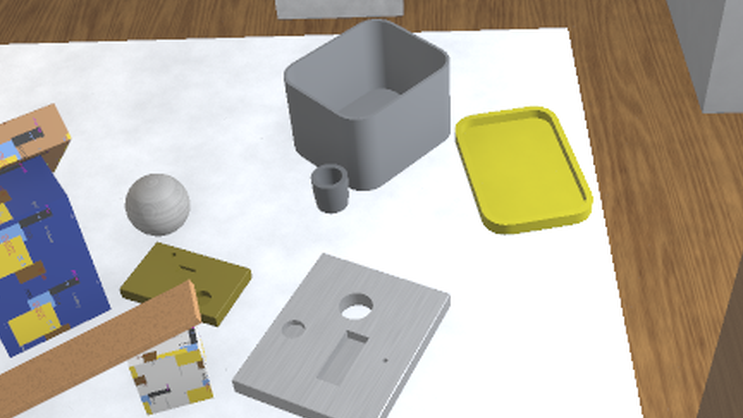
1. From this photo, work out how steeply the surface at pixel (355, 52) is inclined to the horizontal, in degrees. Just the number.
90
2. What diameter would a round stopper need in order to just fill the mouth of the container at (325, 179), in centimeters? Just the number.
2.4
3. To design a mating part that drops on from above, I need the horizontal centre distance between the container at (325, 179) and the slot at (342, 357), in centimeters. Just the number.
19.7
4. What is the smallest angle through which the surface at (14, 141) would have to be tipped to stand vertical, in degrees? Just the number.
44
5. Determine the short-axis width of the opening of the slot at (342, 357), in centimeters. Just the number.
2.1
